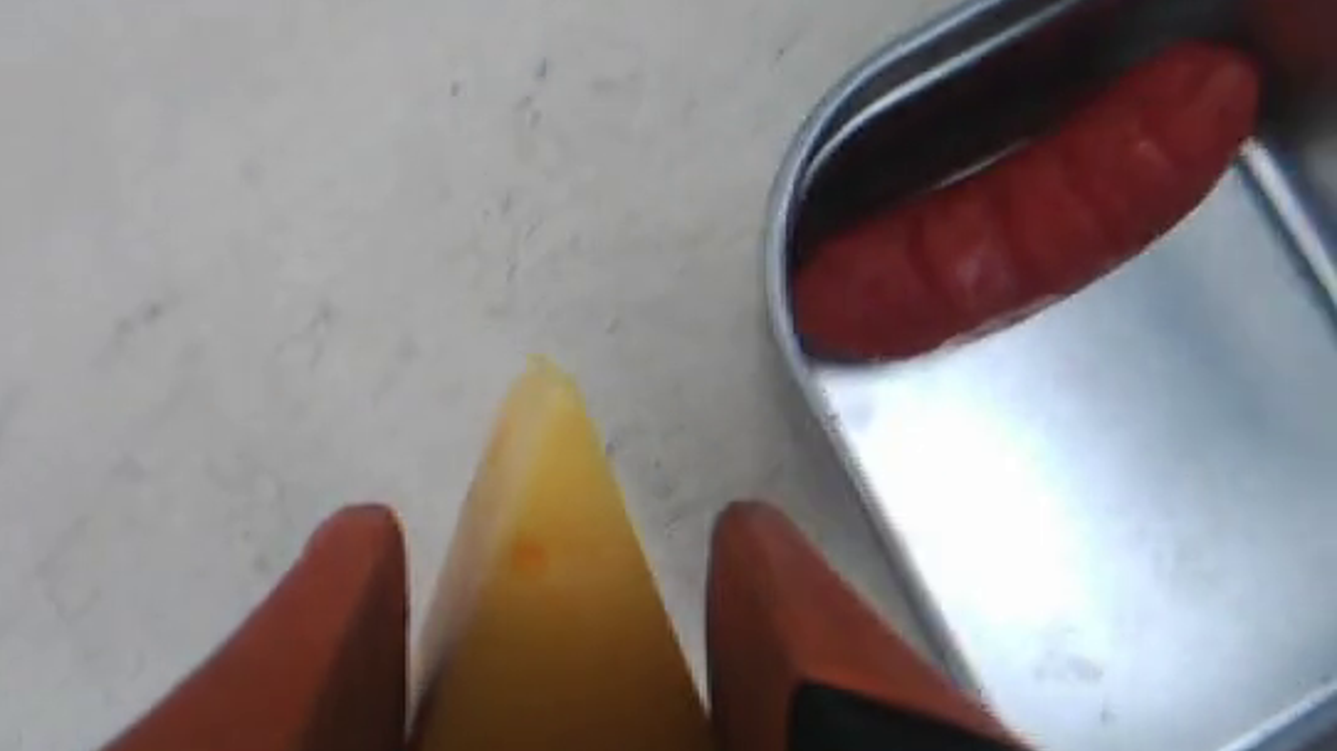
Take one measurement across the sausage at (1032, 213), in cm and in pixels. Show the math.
Physical span ~ 2.7 cm
Opposite edges: (1001, 158), (1077, 292)
Span in pixels = sqrt((1077 - 1001)**2 + (292 - 158)**2) = 154 px
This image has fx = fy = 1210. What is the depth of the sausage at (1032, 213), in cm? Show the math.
Distance = focal length * physical span / span in pixels = 1210 * 2.7 / 154 = 21.2 cm
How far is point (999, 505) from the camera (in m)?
0.229
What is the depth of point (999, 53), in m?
0.196
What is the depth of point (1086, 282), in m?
0.219
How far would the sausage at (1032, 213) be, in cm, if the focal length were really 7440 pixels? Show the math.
Distance = focal length * physical span / span in pixels = 7440 * 2.7 / 154 = 130.4 cm
